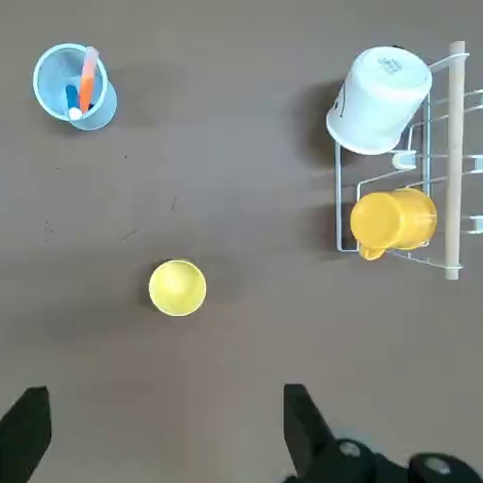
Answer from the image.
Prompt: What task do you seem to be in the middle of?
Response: You seem to be placing cups and mugs on a rack.

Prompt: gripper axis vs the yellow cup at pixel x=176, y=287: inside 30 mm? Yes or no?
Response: No.

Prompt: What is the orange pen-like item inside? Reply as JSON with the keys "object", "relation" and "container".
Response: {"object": "orange pen-like item", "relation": "in", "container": "light blue cup"}

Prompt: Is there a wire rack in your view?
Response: Yes, there is.

